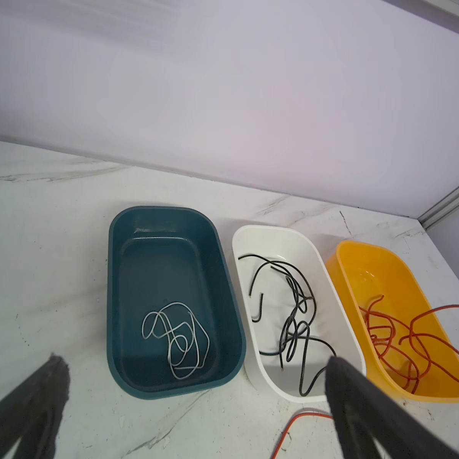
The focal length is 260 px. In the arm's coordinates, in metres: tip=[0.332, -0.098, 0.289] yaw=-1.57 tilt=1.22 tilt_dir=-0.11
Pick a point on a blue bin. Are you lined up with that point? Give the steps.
Blue bin: at (166, 265)
Where the gripper would land if lowered vertically: (132, 444)
Gap right in the image ≈ 0.019 m
Gap up in the image ≈ 0.214 m
Image right, in the arm's axes = (cos(yaw), sin(yaw)) = (cos(-1.57), sin(-1.57)) = (0.001, -1.000)
Image up, in the arm's axes = (-sin(yaw), cos(yaw)) = (1.000, 0.001)
Move = gap right × image right + gap up × image up = 0.019 × (0.001, -1.000) + 0.214 × (1.000, 0.001) = (0.214, -0.019) m
Target = tip + move = (0.332, -0.098) + (0.214, -0.019) = (0.546, -0.117) m
Distance to move = √(0.214² + (-0.019)²) = 0.215 m
Lined up (within 0.02 m)? 0.215 ≥ 0.02, so no
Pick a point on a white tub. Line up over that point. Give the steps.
White tub: at (276, 243)
Where the gripper would land if lowered vertically: (132, 444)
Gap right in the image ≈ 0.213 m
Gap up in the image ≈ 0.270 m
Image right, in the arm's axes = (cos(yaw), sin(yaw)) = (cos(-1.57), sin(-1.57)) = (0.001, -1.000)
Image up, in the arm's axes = (-sin(yaw), cos(yaw)) = (1.000, 0.001)
Move = gap right × image right + gap up × image up = 0.213 × (0.001, -1.000) + 0.270 × (1.000, 0.001) = (0.270, -0.213) m
Target = tip + move = (0.332, -0.098) + (0.270, -0.213) = (0.602, -0.311) m
Distance to move = √(0.270² + (-0.213)²) = 0.344 m
Already lined up (within 0.02 m)? 0.344 ≥ 0.02, so no
